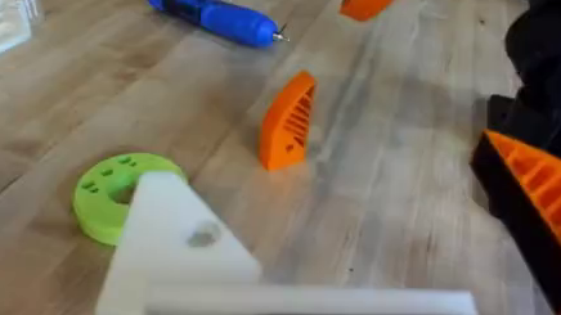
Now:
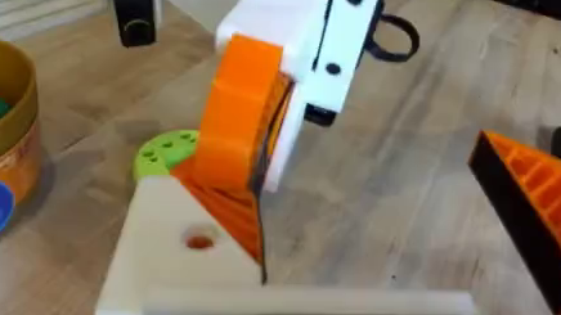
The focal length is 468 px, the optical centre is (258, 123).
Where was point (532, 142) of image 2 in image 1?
[469, 112]
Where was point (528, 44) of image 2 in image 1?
[456, 18]
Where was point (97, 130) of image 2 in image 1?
[32, 167]
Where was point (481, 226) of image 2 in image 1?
[430, 204]
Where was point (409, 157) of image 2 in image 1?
[355, 146]
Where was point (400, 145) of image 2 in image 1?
[345, 136]
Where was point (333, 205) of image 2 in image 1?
[285, 206]
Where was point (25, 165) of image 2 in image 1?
out of view
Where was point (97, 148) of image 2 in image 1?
[34, 187]
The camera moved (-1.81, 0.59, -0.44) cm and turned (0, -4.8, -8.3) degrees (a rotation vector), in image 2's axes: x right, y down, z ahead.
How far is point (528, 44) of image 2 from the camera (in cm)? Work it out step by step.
Match in image 1: (456, 18)
Lens distortion: small
Without the rotation = (456, 18) rotated by (0, 4.8, 8.3) degrees = (518, 47)
Parallax in x = 518 - 528 = -10 px
Pixels from centre = 518 - 258 = 260 px
Depth = (focal length · move right - pixels from centre · move ahead) / parallax = (468 · (-1.81) - 260 · (-0.44)) / (-10) = (-847.08 - (-114.4)) / (-10) = -732.68 / (-10) = 73.3 cm
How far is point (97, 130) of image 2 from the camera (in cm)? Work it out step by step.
Match in image 1: (32, 167)
Lens distortion: small
Without the rotation = (32, 167) rotated by (0, 4.8, 8.3) degrees = (75, 136)
Parallax in x = 75 - 97 = -22 px
Pixels from centre = 75 - 258 = -183 px
Depth = (focal length · move right - pixels from centre · move ahead) / parallax = (468 · (-1.81) - (-183) · (-0.44)) / (-22) = (-847.08 - 80.52) / (-22) = -927.6 / (-22) = 42.2 cm
